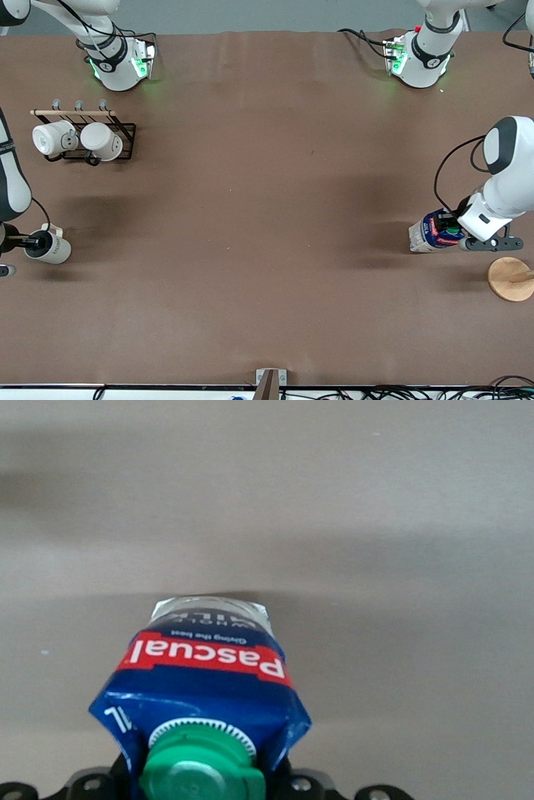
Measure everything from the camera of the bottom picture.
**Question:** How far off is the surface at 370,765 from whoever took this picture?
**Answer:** 34.5cm

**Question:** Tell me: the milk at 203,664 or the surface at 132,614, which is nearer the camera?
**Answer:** the milk at 203,664

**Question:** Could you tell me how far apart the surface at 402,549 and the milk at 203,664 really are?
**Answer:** 22.2cm

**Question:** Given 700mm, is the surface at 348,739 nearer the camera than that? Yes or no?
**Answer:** yes

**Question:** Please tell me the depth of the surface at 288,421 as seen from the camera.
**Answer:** 29.5cm

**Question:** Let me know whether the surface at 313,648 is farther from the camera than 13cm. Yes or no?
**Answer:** yes

